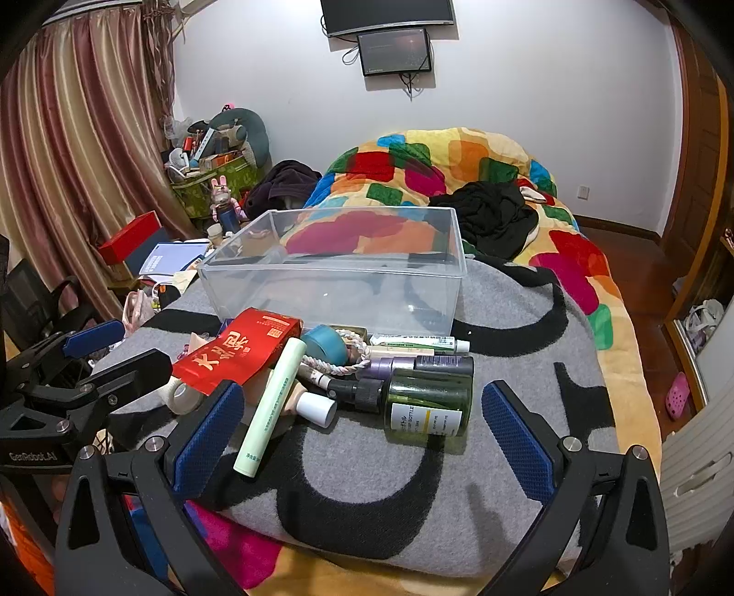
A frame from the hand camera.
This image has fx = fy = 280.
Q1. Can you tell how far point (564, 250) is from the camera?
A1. 51.7cm

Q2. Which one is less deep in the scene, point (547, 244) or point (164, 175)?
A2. point (547, 244)

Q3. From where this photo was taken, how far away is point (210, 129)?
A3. 146.1cm

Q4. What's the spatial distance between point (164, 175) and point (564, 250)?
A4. 220.7cm

